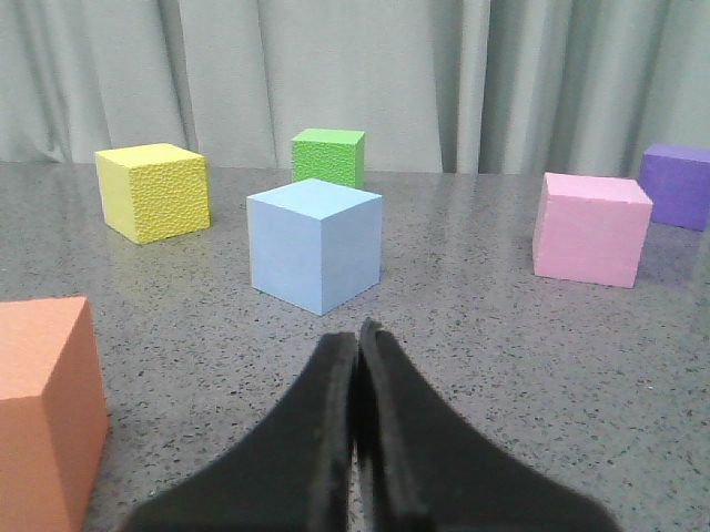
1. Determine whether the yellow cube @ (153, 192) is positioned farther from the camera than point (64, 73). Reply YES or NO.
NO
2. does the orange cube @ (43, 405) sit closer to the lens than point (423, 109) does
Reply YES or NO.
YES
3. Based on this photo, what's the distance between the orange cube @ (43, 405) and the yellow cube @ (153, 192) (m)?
About 0.271 metres
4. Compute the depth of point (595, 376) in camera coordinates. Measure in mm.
About 271 millimetres
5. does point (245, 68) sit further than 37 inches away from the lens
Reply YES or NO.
NO
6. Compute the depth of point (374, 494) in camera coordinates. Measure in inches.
About 3.4 inches
